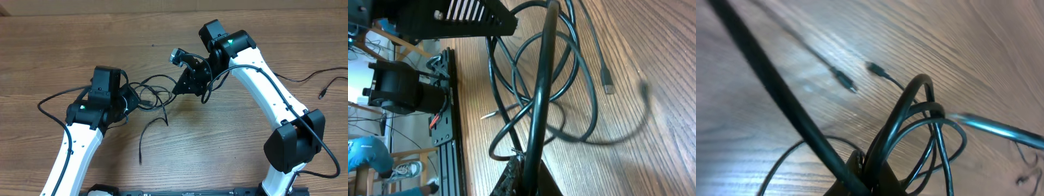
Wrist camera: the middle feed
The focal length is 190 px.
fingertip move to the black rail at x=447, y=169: Left by 18 centimetres, down by 23 centimetres, forward by 23 centimetres
